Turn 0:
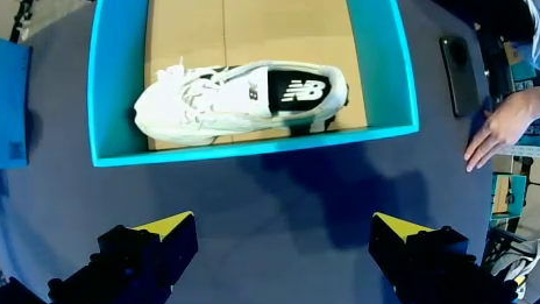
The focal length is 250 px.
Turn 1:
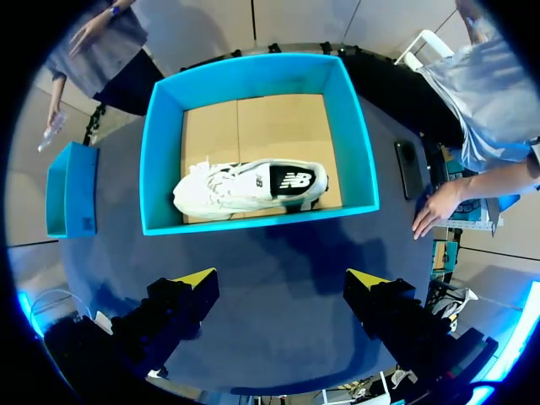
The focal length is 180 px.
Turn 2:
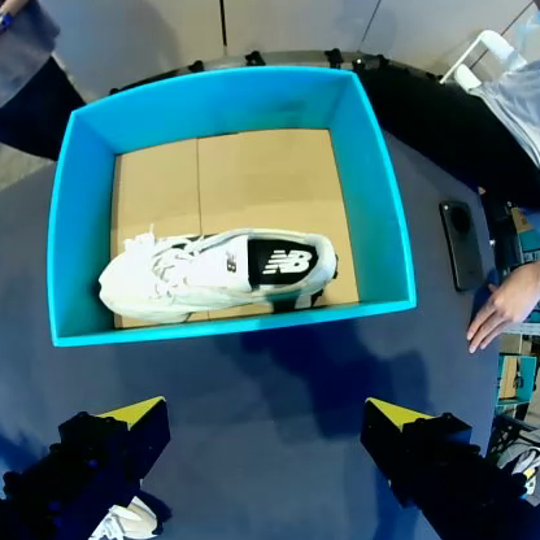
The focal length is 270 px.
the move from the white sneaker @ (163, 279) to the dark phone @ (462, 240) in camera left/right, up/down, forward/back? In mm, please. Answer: right 455 mm; up 85 mm; forward 105 mm
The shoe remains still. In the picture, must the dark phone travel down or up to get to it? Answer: down
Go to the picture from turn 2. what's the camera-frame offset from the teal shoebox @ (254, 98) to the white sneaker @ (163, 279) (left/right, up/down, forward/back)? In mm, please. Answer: left 95 mm; down 249 mm; back 14 mm
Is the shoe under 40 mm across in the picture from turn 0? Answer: no
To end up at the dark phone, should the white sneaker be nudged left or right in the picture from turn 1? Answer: right
